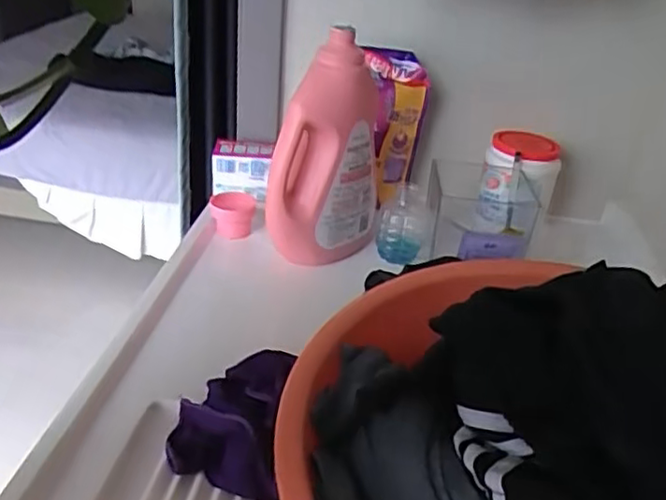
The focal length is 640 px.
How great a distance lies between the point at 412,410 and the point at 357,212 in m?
0.388

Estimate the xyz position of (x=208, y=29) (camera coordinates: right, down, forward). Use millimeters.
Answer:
(-216, -381, 1101)

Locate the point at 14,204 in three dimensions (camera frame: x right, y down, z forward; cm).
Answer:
(-103.2, -14.7, 206.4)

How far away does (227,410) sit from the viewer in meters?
0.515

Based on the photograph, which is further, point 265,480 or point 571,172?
point 571,172

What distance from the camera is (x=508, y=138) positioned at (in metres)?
0.849

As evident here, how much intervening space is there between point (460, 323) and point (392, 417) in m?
0.078

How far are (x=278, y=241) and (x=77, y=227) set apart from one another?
1492 millimetres

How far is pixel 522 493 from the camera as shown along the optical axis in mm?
345

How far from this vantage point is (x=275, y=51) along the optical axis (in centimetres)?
84.6

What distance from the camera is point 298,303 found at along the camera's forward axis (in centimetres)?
89.0

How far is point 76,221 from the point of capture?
203.4 cm

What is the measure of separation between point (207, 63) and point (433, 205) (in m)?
0.548

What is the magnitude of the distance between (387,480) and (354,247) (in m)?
0.424

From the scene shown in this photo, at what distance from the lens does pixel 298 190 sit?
0.723m

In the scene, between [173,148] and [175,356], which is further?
[173,148]

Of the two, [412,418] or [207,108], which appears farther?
[207,108]

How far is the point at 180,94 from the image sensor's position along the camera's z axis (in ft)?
4.086

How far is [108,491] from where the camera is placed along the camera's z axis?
1.901 ft

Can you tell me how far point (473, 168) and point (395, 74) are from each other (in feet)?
0.520

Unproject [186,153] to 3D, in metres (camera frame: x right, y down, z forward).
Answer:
(-0.296, -0.196, 1.289)

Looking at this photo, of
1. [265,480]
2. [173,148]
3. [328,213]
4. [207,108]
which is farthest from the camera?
[173,148]

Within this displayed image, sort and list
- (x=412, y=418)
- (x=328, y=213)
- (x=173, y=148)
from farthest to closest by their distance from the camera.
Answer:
(x=173, y=148) → (x=328, y=213) → (x=412, y=418)
